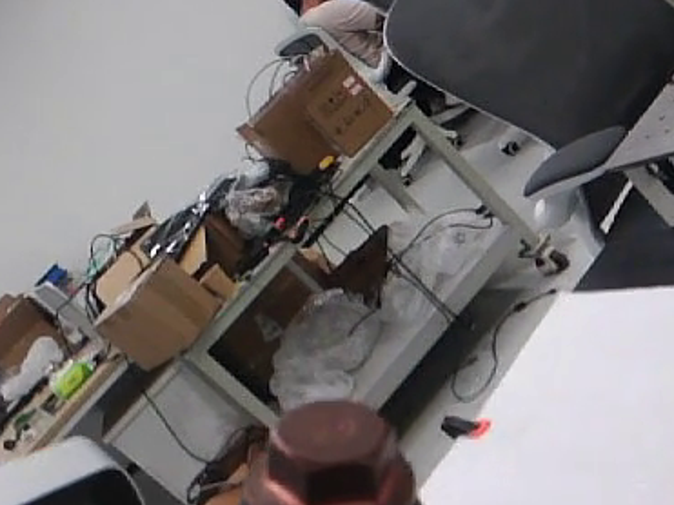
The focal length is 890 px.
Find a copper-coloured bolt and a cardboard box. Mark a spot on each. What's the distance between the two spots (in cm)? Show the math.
Copper-coloured bolt: at (337, 476), depth ≈ 9.9 cm
Cardboard box: at (162, 311), depth ≈ 221.7 cm
Offset in the image plane ≈ 40.4 cm
Depth offset = 221.7 − 9.9 = 211.8 cm
Distance = √(offset in the image plane² + depth offset²) = √(40.4² + 211.8²) = 215.6 cm
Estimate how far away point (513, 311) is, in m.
2.441
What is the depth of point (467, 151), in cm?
368.3
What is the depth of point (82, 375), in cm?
291.3
